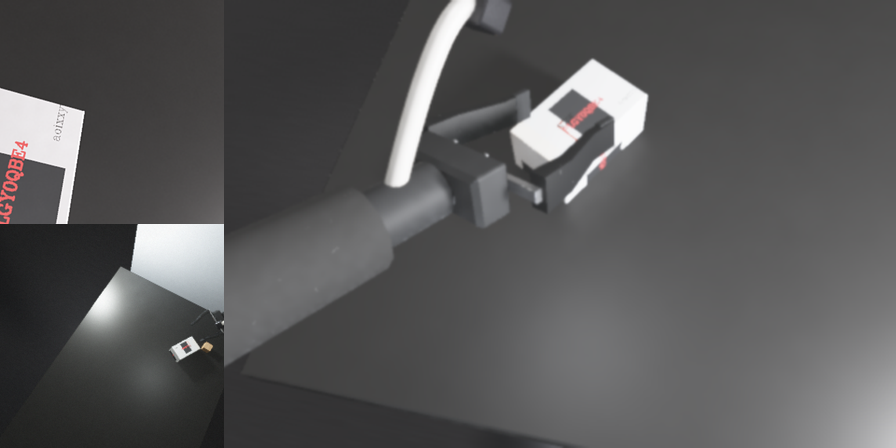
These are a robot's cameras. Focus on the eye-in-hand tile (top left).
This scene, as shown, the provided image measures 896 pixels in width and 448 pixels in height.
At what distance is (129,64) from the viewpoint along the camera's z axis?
0.37 m

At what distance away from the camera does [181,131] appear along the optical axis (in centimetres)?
34.0

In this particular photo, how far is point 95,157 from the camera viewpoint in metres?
0.29

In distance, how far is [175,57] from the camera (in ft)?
1.30

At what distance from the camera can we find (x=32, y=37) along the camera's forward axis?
344 mm

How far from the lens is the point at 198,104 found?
0.37 m

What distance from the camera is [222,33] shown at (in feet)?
1.47

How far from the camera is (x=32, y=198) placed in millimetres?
194
